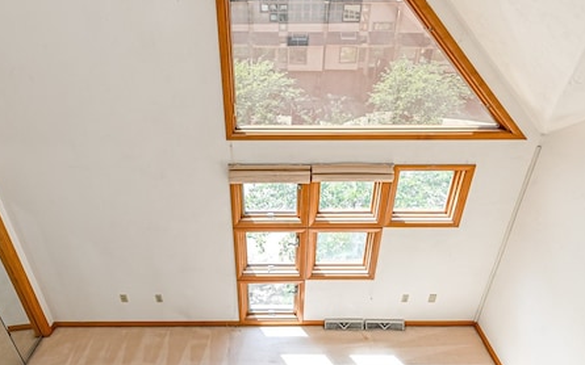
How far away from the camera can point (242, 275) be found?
3779mm

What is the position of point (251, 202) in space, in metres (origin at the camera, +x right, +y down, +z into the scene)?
(-0.38, 0.19, 3.51)

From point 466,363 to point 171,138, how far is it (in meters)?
3.40

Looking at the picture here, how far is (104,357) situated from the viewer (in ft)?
12.1

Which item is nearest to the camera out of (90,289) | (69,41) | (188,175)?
(69,41)

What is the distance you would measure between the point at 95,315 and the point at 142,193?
1.67m

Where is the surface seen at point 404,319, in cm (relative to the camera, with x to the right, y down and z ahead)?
(117, 145, 410)

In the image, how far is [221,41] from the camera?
8.47 ft

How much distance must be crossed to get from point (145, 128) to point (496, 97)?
261 cm

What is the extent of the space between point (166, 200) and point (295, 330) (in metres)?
1.94

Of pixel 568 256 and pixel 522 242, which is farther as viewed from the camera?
pixel 522 242

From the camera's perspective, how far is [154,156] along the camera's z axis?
309 centimetres

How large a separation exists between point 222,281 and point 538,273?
8.93 ft

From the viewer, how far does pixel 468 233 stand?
11.8ft

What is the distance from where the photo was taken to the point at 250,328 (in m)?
4.05

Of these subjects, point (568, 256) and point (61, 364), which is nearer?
point (568, 256)

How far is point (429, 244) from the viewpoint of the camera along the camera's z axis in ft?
12.0

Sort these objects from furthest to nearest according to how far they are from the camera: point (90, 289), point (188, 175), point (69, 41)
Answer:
point (90, 289) > point (188, 175) > point (69, 41)

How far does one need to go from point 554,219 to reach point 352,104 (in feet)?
5.64

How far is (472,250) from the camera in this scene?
3.69m

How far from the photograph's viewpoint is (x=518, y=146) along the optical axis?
10.3ft

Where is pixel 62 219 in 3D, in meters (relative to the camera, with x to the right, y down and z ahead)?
(-2.05, 0.33, 3.36)

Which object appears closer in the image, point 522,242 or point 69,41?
point 69,41
